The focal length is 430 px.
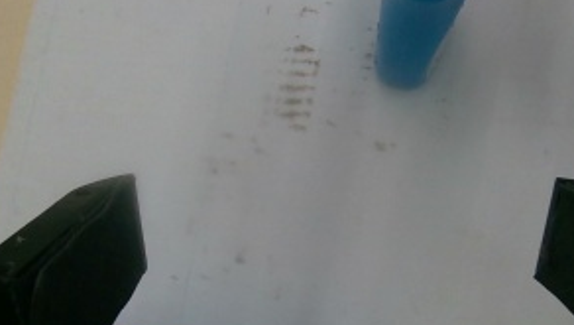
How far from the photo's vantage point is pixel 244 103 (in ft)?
1.190

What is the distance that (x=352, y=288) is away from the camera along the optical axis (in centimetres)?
32.7

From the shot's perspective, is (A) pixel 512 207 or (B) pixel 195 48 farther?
(B) pixel 195 48

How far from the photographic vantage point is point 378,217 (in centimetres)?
33.1

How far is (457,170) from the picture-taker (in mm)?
325

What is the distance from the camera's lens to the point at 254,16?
37.1 cm

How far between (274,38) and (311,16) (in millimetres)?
36

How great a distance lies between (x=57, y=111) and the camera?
0.394 m

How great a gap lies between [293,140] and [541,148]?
0.623ft

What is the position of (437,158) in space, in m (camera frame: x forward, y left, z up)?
(0.329, -0.117, 0.003)

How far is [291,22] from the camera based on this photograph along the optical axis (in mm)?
365

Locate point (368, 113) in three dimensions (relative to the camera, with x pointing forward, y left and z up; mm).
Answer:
(343, -66, 39)

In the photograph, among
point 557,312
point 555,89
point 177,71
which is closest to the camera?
point 557,312

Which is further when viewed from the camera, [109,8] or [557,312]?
[109,8]

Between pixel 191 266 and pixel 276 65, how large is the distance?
0.181 meters

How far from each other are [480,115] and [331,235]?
0.149 m

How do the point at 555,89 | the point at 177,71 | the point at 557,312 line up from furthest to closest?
the point at 177,71
the point at 555,89
the point at 557,312

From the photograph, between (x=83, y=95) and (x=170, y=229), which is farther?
(x=83, y=95)

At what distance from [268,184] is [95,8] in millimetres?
232

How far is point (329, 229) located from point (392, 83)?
0.125m

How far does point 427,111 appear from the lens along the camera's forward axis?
335 millimetres

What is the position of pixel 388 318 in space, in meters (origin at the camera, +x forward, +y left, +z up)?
(0.320, -0.077, -0.119)

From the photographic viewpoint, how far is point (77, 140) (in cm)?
38.6
